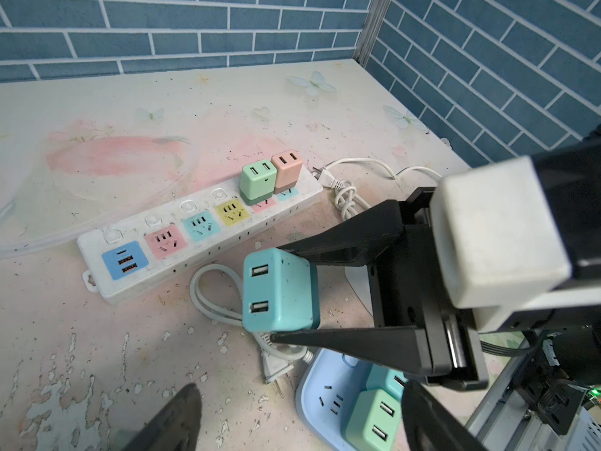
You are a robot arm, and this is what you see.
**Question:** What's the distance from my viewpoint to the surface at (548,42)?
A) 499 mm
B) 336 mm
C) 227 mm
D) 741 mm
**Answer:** A

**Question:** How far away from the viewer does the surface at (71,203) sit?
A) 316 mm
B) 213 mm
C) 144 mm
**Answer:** A

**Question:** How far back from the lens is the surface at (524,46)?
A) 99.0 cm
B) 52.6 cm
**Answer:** B

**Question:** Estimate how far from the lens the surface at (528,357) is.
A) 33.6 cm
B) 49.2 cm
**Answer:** A

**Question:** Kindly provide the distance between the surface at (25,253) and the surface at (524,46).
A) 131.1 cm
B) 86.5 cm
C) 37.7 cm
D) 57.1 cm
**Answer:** B

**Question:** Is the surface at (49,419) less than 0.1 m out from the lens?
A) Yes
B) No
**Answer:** B

